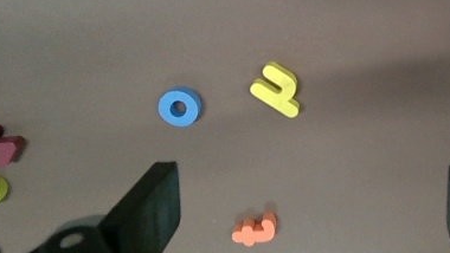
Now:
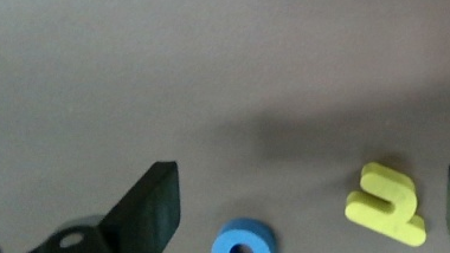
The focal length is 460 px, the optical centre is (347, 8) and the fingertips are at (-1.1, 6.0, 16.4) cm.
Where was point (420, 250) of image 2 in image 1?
[294, 120]
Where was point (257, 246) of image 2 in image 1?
[189, 104]
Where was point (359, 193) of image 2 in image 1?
[261, 78]
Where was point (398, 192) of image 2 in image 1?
[285, 80]
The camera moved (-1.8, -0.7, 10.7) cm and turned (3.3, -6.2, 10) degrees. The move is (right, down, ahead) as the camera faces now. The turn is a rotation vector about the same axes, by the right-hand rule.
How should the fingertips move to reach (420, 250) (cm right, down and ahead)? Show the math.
In image 1: (294, 120)
Lens distortion: small
Without the rotation = (294, 120) rotated by (-3.3, 6.2, -10) degrees = (366, 151)
Shift in y = 151 - 250 = -99 px
Pixels from centre = 151 - 8 = 143 px
Depth = (focal length * move down - pixels from centre * move ahead) / shift = (460 * (-0.7) - 143 * 10.7) / (-99) = (-322 - 1530.1) / (-99) = -1852.1 / (-99) = 18.7 cm
Right of the camera = (x - centre x) * depth / focal length = (420 - 347) * 18.7 / 460 = 3.0 cm
Down from the camera = (y - centre y) * depth / focal length = (250 - 8) * 18.7 / 460 = 9.8 cm
Offset = (right, down, depth) - fingertips = (3.0, 9.8, 18.7) - (-1.1, 6.0, 16.4) = (4.1, 3.8, 2.3) cm
Is that point where the fingertips would close? no
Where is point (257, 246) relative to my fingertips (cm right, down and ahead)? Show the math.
In image 1: (189, 104)
Lens distortion: small
Without the rotation = (189, 104) rotated by (-3.3, 6.2, -10) degrees = (262, 150)
Shift in y = 150 - 246 = -96 px
Pixels from centre = 150 - 8 = 142 px
Depth = (focal length * move down - pixels from centre * move ahead) / shift = (460 * (-0.7) - 142 * 10.7) / (-96) = (-322 - 1519.4) / (-96) = -1841.4 / (-96) = 19.2 cm
Right of the camera = (x - centre x) * depth / focal length = (257 - 347) * 19.2 / 460 = -3.8 cm
Down from the camera = (y - centre y) * depth / focal length = (246 - 8) * 19.2 / 460 = 9.9 cm
Offset = (right, down, depth) - fingertips = (-3.8, 9.9, 19.2) - (-1.1, 6.0, 16.4) = (-2.7, 3.9, 2.8) cm
Is that point where the fingertips would close? no
